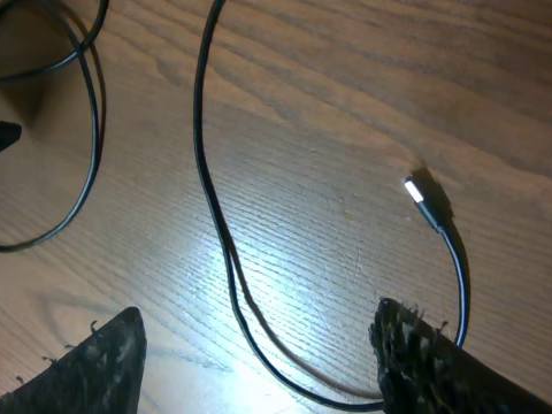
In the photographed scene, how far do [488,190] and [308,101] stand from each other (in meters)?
0.11

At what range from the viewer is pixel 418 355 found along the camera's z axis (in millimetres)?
72

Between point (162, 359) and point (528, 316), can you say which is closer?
point (528, 316)

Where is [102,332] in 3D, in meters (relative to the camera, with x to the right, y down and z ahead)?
(-0.038, 0.027, 0.078)

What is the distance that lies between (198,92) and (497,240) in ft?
0.66

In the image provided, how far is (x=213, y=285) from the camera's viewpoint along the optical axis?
0.27m

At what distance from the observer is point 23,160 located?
0.30m

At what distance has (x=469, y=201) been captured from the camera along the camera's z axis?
0.700 feet

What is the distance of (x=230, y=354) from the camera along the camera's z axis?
0.27 m

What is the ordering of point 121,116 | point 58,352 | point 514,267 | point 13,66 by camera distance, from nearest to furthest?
point 514,267 → point 121,116 → point 13,66 → point 58,352

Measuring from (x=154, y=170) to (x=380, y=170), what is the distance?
15.5cm

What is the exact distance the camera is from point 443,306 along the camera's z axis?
0.22 m

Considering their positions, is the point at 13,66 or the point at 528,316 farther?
the point at 13,66

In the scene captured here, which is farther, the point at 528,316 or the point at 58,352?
the point at 58,352

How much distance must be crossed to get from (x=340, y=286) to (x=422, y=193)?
0.246 feet

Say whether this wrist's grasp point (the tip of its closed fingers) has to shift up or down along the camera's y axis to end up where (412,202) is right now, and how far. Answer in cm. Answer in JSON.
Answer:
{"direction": "up", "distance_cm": 3.7}

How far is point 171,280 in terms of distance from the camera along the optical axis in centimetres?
27.4

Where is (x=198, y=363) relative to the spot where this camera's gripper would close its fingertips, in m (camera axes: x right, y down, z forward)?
(-0.052, 0.084, 0.183)

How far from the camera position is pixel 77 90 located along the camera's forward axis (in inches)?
10.82

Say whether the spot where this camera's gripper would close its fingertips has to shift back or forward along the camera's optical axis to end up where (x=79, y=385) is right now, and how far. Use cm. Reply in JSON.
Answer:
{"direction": "back", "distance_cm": 3.2}

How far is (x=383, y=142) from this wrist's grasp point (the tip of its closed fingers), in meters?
0.16

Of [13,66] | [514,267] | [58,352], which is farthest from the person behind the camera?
[58,352]

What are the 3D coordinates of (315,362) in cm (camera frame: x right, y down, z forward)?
(2.6, 10.4, 25.1)

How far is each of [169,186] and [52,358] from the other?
0.672 ft

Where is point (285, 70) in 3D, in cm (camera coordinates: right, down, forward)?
(0.6, -8.4, 23.0)

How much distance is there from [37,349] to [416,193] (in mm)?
346

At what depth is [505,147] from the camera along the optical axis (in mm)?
205
